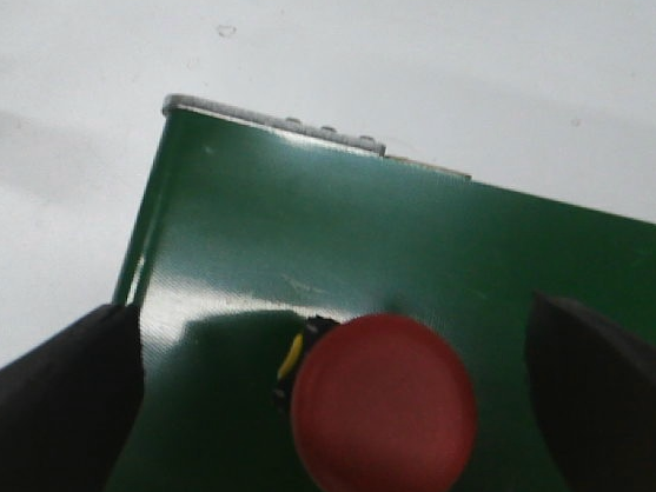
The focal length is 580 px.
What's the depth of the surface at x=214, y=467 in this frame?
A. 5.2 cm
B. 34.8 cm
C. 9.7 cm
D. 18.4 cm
D
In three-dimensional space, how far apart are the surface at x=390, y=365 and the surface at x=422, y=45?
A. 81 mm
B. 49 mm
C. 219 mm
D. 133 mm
C
